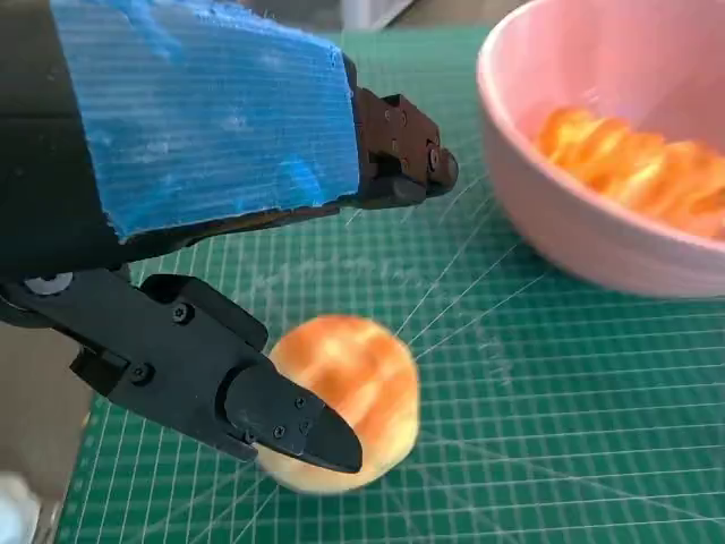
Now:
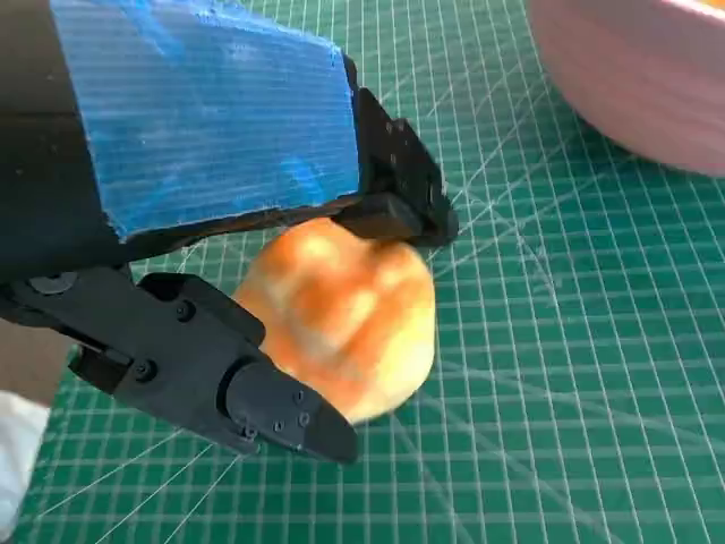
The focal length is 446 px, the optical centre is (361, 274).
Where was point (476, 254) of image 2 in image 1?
[444, 342]
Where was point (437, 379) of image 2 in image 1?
[419, 447]
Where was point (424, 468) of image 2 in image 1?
[410, 524]
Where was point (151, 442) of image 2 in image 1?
[170, 510]
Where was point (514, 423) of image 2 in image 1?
[480, 484]
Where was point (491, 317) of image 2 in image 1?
[458, 395]
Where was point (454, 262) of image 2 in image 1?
[428, 348]
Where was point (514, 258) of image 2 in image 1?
[474, 346]
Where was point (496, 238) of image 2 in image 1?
[460, 329]
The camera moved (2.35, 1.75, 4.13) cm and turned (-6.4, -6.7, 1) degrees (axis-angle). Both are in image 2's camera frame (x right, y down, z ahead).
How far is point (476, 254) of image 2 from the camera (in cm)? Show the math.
In image 1: (444, 342)
Lens distortion: small
Corrected for the turn = (444, 342) rotated by (6.4, 6.7, -1) degrees = (499, 291)
Shift in y = 291 - 254 = 37 px
Pixels from centre = 291 - 274 = 17 px
Depth = (focal length · move down - pixels from centre · move ahead) / shift = (446 · 1.75 - 17 · 4.13) / 37 = (780.5 - 70.21) / 37 = 710.29 / 37 = 19.2 cm
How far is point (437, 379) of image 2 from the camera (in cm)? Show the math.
In image 1: (419, 447)
Lens distortion: small
Corrected for the turn = (419, 447) rotated by (6.4, 6.7, -1) degrees = (473, 393)
Shift in x = 473 - 437 = 36 px
Pixels from centre = 473 - 361 = 112 px
Depth = (focal length · move right - pixels from centre · move ahead) / shift = (446 · 2.35 - 112 · 4.13) / 36 = (1048.1 - 462.56) / 36 = 585.54 / 36 = 16.3 cm
